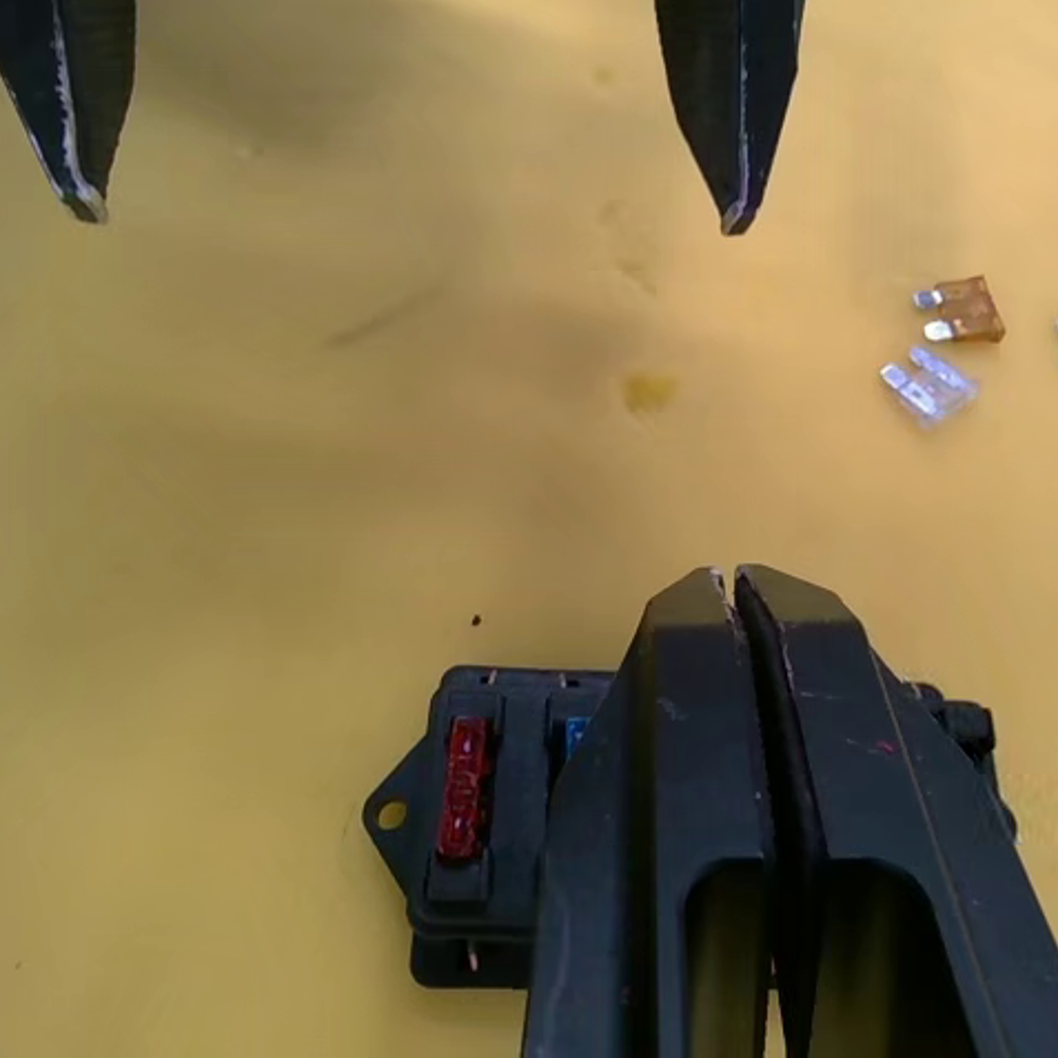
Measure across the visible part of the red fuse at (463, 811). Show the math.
Physical size ≈ 1.9 cm
Edge pixels: (458, 862), (474, 719)
Size in pixels = √((474 − 458)² + (862 − 719)²) = 144 px
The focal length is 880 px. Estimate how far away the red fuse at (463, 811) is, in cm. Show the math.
Distance = focal length × physical size ÷ size in pixels = 880 × 1.9 ÷ 144 = 11.6 cm
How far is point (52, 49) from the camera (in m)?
0.093
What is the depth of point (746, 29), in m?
0.107
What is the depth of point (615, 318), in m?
0.199
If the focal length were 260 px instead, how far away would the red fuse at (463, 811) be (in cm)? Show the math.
Distance = focal length × physical size ÷ size in pixels = 260 × 1.9 ÷ 144 = 3.4 cm
